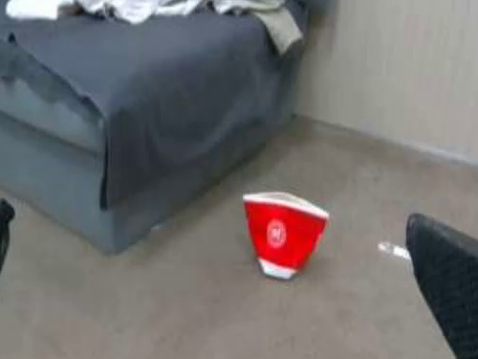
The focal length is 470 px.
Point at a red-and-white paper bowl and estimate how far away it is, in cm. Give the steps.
Pixel: (287, 225)
Opposite edges: (250, 235), (320, 235)
Apparent size = 320 − 250 = 70 px
Real size ≈ 12.3 cm
Depth = focal length × real size ÷ apparent size = 470 × 12.3 ÷ 70 = 82.6 cm
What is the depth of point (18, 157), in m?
1.045
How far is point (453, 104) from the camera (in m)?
1.126
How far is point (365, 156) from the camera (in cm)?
119.8
